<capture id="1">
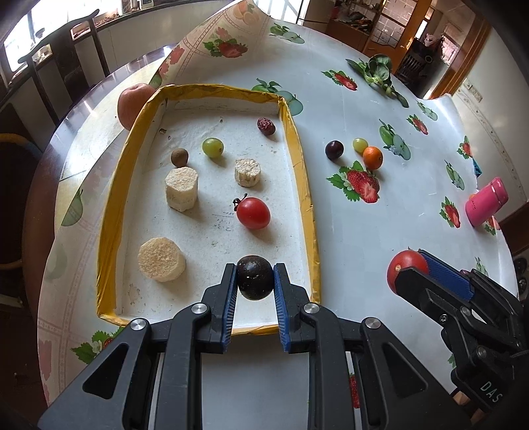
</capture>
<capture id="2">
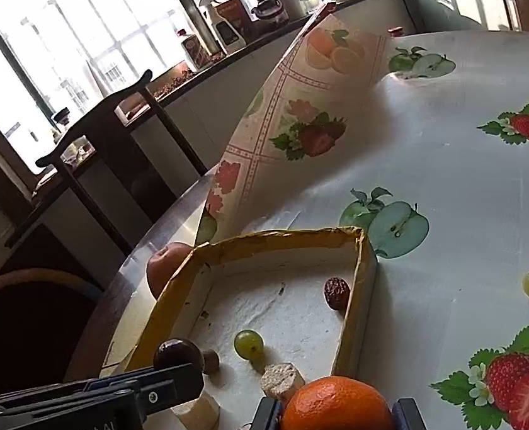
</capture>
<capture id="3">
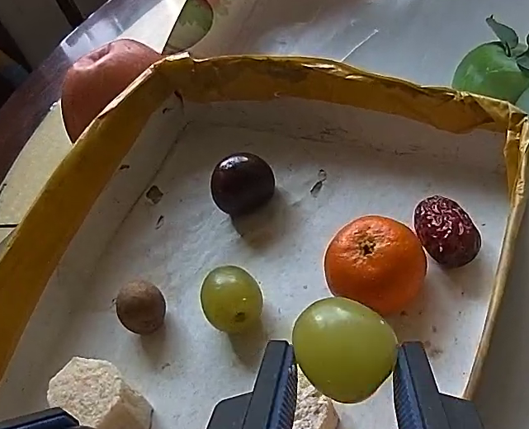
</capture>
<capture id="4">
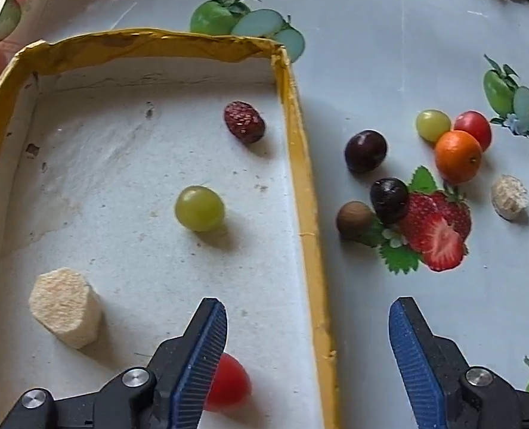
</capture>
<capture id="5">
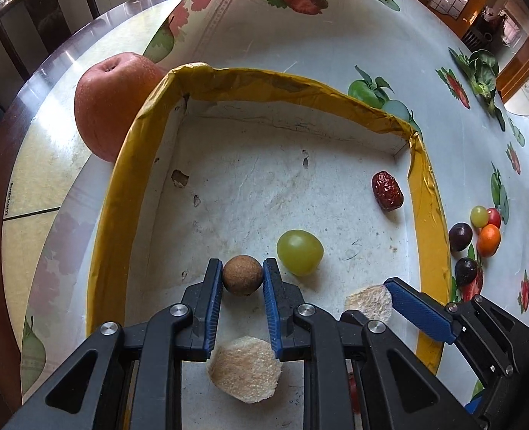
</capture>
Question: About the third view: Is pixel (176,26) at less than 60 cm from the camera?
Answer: yes

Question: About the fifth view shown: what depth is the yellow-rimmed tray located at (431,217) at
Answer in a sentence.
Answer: The photo places the yellow-rimmed tray located at (431,217) at a depth of 13.4 cm.

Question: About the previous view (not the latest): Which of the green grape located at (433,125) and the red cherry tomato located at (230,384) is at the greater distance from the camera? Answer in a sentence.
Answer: Of the green grape located at (433,125) and the red cherry tomato located at (230,384), the one farther from the camera is the green grape.

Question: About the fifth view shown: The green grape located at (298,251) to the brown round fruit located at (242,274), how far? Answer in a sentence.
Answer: The brown round fruit located at (242,274) lies at a distance from the green grape located at (298,251) of about 3.2 cm.

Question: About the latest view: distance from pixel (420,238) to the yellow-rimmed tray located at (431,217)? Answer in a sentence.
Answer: The straight-line distance between pixel (420,238) and the yellow-rimmed tray located at (431,217) is 1.8 cm.

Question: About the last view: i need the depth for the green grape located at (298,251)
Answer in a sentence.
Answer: From the lens, the green grape located at (298,251) is about 12.0 cm away.

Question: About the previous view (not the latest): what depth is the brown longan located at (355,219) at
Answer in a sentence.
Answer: The depth of the brown longan located at (355,219) is 19.8 cm.

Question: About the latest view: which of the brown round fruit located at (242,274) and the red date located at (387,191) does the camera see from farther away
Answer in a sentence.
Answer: Out of the brown round fruit located at (242,274) and the red date located at (387,191), the one further from the camera is the red date.

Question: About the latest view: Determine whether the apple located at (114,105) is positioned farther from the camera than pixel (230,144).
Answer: no

